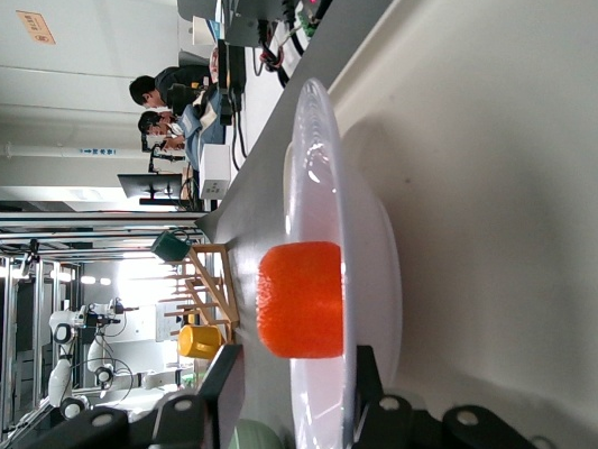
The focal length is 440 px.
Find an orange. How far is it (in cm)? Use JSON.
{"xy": [301, 273], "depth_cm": 21.0}
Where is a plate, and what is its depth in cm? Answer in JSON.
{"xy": [320, 394], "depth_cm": 25.9}
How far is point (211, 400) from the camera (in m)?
0.12
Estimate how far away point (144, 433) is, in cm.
11.2
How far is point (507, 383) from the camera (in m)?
0.15
